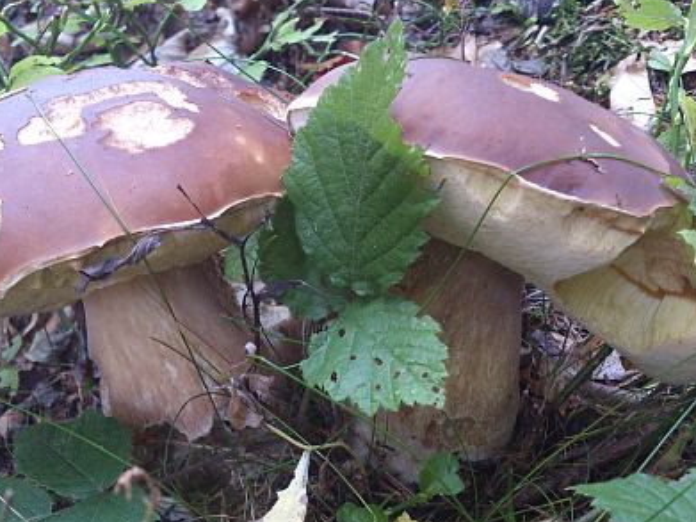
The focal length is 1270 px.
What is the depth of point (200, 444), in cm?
44.4
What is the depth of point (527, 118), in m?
0.358
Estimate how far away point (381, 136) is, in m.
0.360
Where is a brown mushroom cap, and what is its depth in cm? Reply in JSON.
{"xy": [50, 198], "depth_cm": 36.3}
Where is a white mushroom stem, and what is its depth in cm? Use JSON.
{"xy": [470, 358], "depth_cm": 42.9}
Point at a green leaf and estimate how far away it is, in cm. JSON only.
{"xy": [358, 180], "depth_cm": 37.2}
